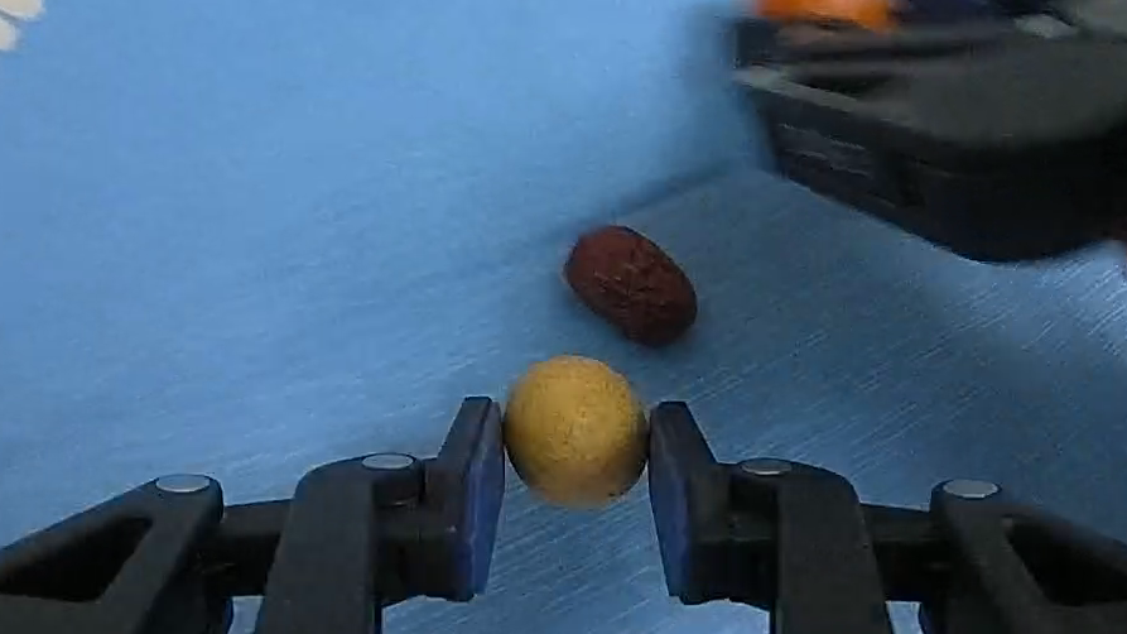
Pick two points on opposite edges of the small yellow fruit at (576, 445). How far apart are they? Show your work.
True size ~ 2.3 cm
Endpoints: (576, 356), (576, 507)
Apparent size = 507 - 356 = 151 px
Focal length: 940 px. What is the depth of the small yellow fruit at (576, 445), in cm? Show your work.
Depth = focal length * true size / apparent size = 940 * 2.3 / 151 = 14.3 cm
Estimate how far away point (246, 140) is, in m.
0.239
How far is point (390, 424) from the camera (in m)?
0.198
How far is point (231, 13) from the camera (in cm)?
26.5
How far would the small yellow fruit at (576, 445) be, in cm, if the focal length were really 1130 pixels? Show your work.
Depth = focal length * true size / apparent size = 1130 * 2.3 / 151 = 17.2 cm
